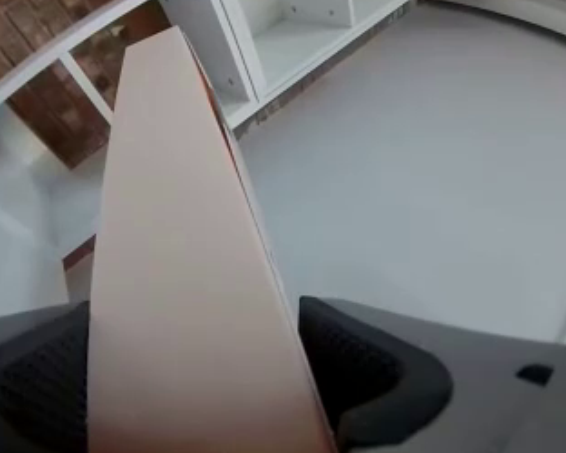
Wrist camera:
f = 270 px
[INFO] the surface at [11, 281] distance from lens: 10.2 inches.
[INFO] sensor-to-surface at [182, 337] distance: 2.8 inches.
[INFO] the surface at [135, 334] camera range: 2.7 inches.
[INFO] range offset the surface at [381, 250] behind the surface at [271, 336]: 23.7 inches.
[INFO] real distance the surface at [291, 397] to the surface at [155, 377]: 1.4 inches.
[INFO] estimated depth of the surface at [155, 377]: 2.5 inches.
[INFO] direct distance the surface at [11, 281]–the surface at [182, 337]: 15.1 inches.
